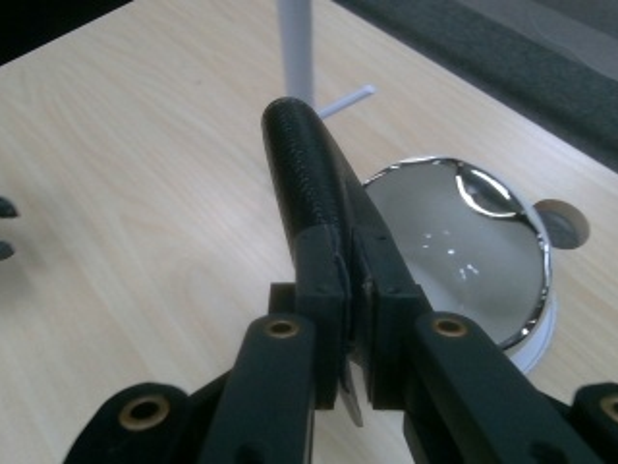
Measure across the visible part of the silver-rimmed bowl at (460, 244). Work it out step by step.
True size ≈ 11.4 cm
Opposite edges: (401, 163), (532, 323)
Apparent size = √((532 - 401)² + (323 - 163)²) = 207 px
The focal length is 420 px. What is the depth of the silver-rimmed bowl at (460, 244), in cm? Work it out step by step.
Depth = focal length · true size / apparent size = 420 · 11.4 / 207 = 23.1 cm
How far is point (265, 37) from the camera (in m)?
0.481
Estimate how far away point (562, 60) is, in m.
1.287
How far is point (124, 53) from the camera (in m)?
0.480
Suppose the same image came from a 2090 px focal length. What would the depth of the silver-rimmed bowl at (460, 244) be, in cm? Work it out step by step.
Depth = focal length · true size / apparent size = 2090 · 11.4 / 207 = 115.1 cm
